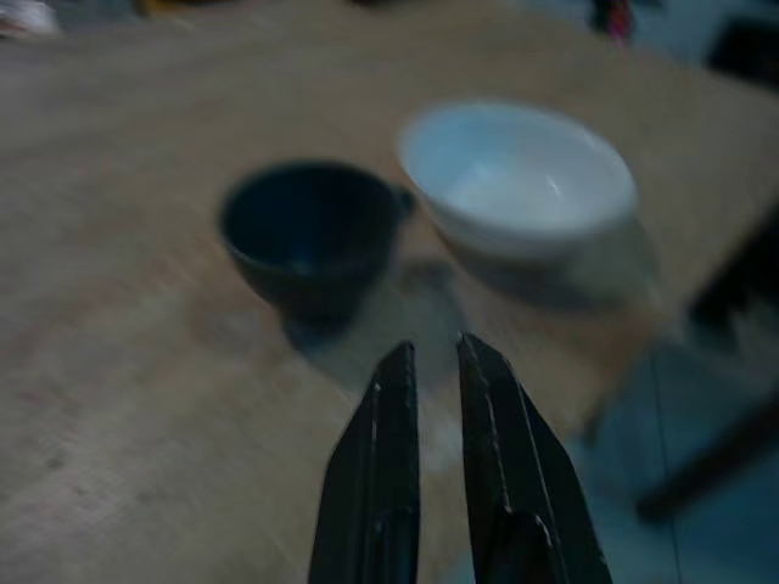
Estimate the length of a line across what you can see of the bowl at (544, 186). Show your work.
Real size ≈ 15.5 cm
Edge pixels: (403, 166), (635, 199)
Size in pixels = √((635 - 403)² + (199 - 166)²) = 234 px
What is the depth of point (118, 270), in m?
0.307
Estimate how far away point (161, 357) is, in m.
0.264
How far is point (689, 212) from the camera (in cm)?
40.2
